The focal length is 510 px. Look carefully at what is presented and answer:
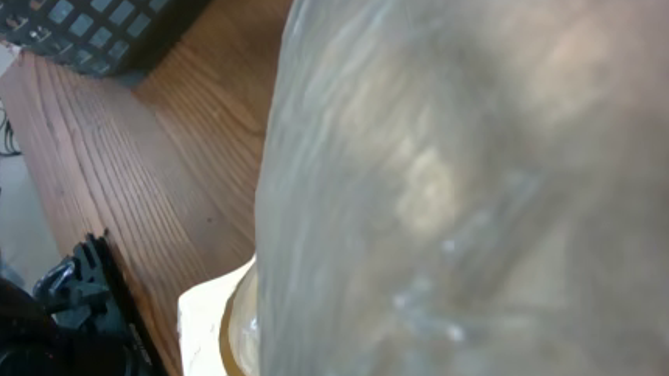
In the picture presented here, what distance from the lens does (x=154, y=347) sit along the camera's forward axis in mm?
454

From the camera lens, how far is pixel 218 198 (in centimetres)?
48.2

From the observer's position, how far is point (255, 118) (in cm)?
49.6

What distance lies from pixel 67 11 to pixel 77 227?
226 mm

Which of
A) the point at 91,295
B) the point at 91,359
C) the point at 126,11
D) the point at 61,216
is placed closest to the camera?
the point at 91,359

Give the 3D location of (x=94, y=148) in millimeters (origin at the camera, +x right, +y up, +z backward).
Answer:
(-281, 46, -603)

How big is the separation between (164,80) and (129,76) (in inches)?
2.43

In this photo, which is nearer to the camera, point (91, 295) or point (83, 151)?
point (91, 295)

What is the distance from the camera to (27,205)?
182.5 cm

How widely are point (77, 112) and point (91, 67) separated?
0.401 feet

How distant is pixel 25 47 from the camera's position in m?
0.499

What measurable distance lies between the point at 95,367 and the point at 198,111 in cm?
26.9

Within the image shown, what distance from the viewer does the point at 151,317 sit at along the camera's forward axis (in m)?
0.468

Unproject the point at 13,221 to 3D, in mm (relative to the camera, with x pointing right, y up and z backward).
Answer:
(-1156, -123, -1838)

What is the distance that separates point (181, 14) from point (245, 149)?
198mm

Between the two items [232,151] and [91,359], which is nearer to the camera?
[91,359]

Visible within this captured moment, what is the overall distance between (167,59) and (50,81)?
22.2cm

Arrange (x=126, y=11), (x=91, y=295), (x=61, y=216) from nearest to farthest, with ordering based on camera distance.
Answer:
(x=91, y=295) → (x=126, y=11) → (x=61, y=216)

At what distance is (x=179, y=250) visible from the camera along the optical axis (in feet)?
1.579

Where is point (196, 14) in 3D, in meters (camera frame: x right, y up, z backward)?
(-0.156, 0.196, -0.590)

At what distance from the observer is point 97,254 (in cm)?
51.0

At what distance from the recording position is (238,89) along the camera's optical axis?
0.521 m

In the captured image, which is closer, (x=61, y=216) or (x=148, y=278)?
(x=148, y=278)
